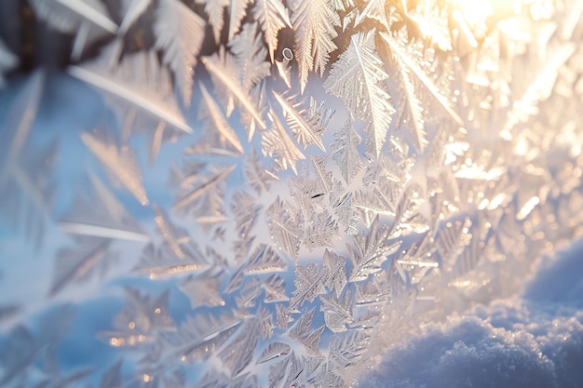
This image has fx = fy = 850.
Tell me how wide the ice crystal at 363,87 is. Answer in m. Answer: 0.012 metres wide.
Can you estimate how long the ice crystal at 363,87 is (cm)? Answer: I'd put the ice crystal at 363,87 at 2.5 centimetres.
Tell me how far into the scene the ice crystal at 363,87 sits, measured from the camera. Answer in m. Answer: Approximately 0.179 metres.
